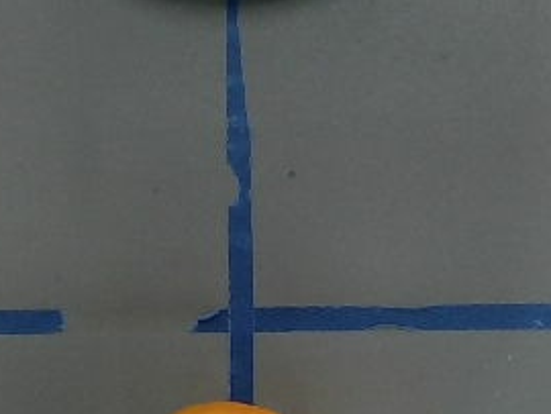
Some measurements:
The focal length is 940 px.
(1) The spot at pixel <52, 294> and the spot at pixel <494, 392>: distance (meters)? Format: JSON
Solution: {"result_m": 0.179}
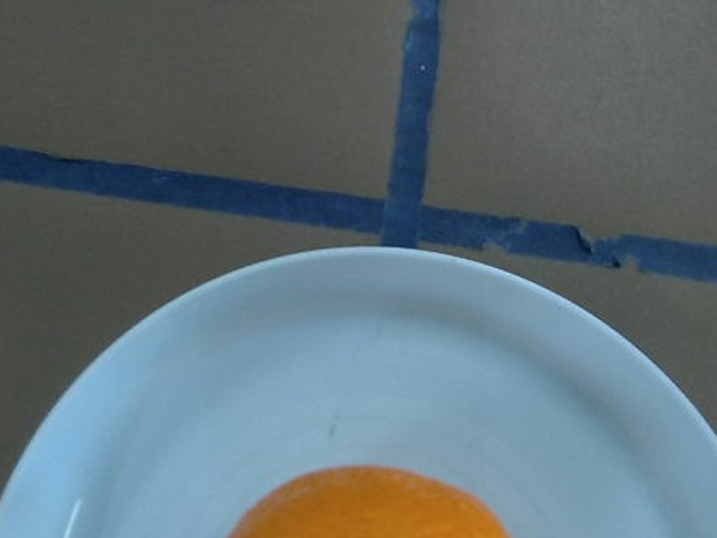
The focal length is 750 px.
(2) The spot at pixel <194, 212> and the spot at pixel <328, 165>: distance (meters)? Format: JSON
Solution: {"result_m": 0.039}
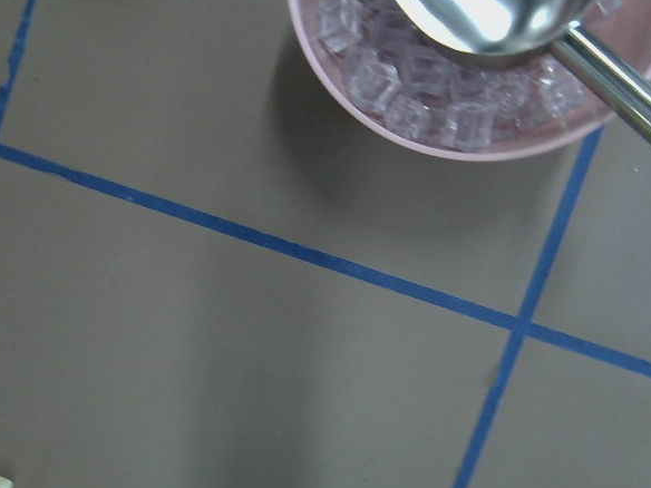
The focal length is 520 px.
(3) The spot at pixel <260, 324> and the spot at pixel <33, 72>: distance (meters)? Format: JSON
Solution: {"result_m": 0.243}
